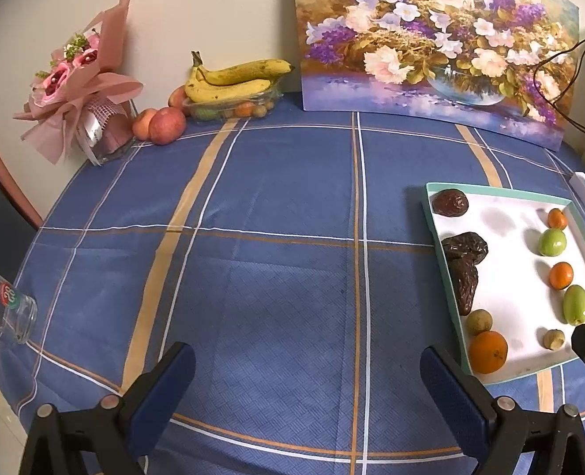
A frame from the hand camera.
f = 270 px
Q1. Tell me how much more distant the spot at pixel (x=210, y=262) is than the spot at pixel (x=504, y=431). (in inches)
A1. 9.7 inches.

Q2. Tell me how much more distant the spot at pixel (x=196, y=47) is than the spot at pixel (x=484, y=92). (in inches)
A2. 3.1 inches.

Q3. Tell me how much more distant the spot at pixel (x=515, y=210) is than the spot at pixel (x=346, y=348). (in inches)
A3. 2.6 inches.

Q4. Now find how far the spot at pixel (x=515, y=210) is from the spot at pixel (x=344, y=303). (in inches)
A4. 11.2 inches.

